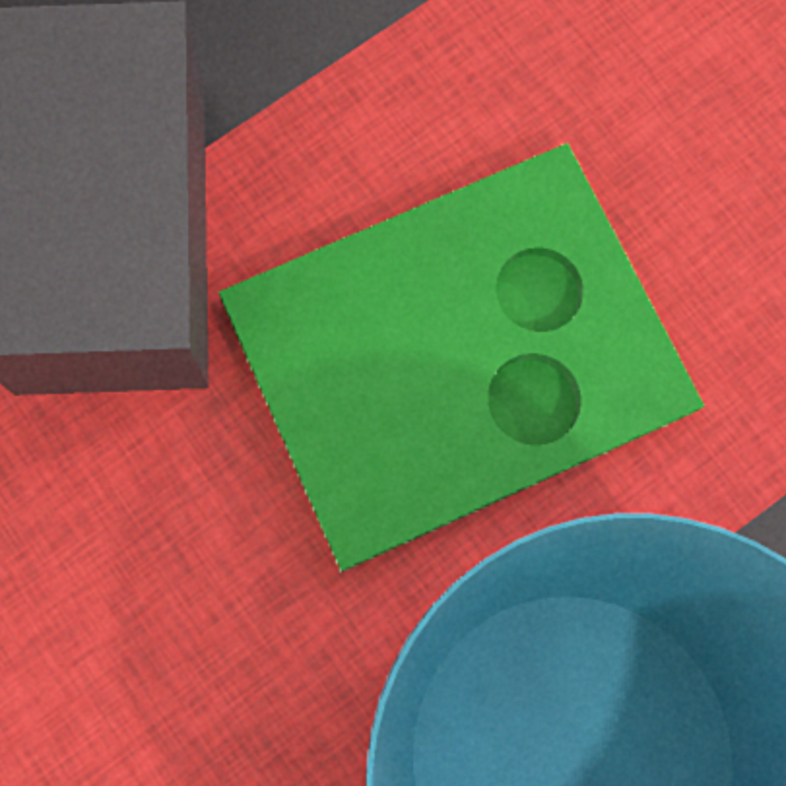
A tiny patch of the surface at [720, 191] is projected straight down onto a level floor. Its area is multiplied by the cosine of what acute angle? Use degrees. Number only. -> 0
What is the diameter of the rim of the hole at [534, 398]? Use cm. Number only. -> 3.6
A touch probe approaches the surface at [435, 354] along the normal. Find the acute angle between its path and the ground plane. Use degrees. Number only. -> 90
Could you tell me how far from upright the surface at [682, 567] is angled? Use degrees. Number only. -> 9
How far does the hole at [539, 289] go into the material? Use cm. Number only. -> 1.0
